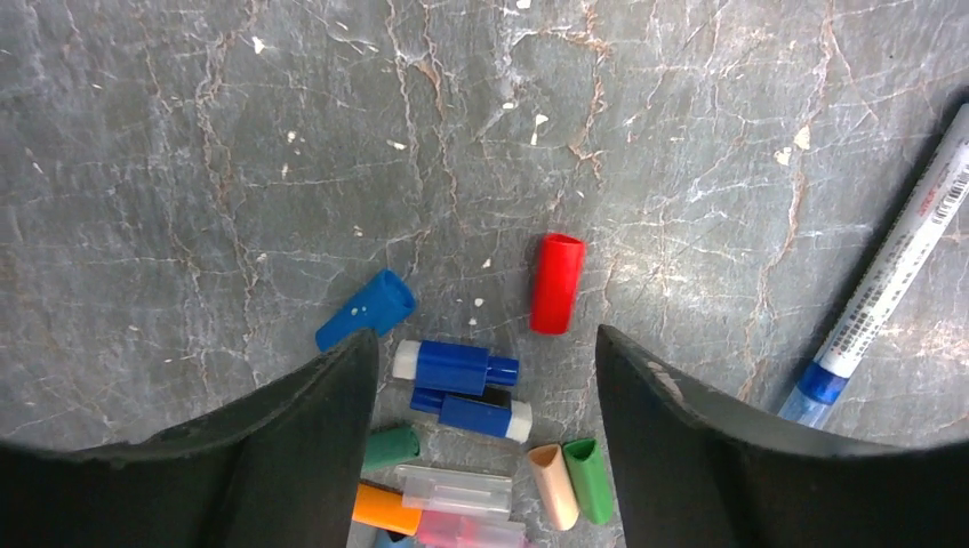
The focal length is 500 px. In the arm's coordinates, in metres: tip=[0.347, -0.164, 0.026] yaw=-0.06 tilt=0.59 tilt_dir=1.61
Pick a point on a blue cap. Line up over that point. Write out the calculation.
Blue cap: pixel (382, 303)
Going straight down, the gripper lands at: (489, 316)
Error right in the image ≈ -0.032 m
Error up in the image ≈ 0.009 m
Image right, in the arm's axes = (cos(yaw), sin(yaw)) = (cos(-0.06), sin(-0.06)) = (0.998, -0.060)
Image up, in the arm's axes = (-sin(yaw), cos(yaw)) = (0.060, 0.998)
Move = error right × image right + error up × image up = -0.032 × (0.998, -0.060) + 0.009 × (0.060, 0.998) = (-0.031, 0.011) m
Goal = tip + move = (0.347, -0.164) + (-0.031, 0.011) = (0.316, -0.153) m
Length of the move = √((-0.031)² + 0.011²) = 0.033 m
Lined up before moving (within 0.02 m)? 0.033 ≥ 0.02, so no
